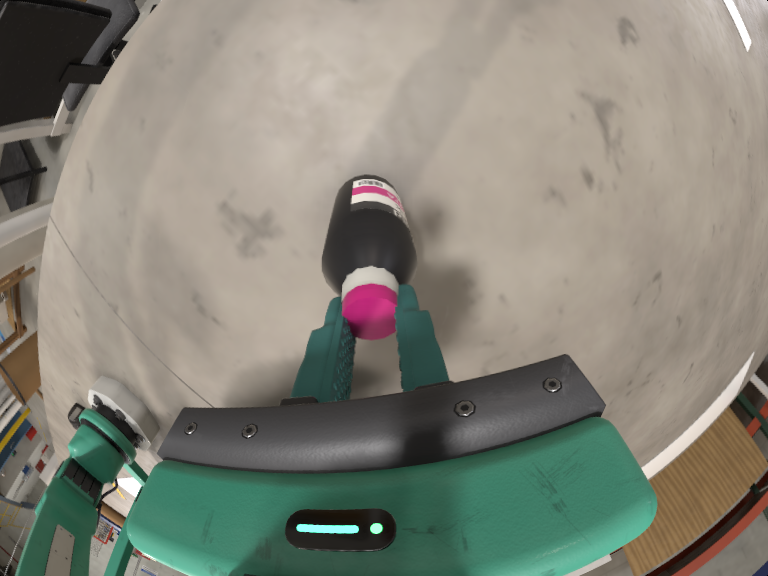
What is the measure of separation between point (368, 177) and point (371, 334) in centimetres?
13.5

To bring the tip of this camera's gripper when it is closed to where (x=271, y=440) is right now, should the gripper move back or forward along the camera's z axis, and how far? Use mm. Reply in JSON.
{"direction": "back", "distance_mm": 97}

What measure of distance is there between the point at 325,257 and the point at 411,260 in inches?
1.87

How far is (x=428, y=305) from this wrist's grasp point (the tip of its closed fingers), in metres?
0.15

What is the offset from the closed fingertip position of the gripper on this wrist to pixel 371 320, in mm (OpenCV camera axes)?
(-1, 5, -20)

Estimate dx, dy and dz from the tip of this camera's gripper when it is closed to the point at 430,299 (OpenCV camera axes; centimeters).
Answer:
(5.3, 0.2, 14.1)

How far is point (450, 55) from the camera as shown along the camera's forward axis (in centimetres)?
19.1

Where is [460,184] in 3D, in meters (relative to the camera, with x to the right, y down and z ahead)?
(0.069, -0.093, 0.243)

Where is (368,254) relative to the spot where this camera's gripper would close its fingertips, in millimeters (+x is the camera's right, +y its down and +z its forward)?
(-3, -27, -10)

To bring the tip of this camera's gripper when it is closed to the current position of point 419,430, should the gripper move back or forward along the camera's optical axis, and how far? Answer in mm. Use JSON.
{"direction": "back", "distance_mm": 99}

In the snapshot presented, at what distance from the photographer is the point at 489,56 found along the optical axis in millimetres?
189

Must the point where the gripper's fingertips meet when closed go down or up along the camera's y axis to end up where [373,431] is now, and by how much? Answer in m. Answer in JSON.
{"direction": "down", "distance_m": 0.020}

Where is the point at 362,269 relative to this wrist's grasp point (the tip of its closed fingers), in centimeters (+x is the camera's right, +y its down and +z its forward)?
(-0.5, -1.9, -1.3)

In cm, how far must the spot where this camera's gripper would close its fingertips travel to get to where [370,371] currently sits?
20.2

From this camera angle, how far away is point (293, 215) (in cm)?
25.3

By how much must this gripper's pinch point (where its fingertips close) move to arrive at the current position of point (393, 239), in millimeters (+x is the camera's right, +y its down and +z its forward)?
(10, -35, -3)

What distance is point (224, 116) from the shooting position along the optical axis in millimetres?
207

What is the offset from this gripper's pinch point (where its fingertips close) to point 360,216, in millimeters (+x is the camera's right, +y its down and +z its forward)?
(-8, -50, 5)

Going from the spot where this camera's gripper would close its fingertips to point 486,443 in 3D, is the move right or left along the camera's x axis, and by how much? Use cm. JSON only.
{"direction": "right", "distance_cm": 2.4}

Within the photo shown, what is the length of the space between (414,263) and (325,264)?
0.05 meters
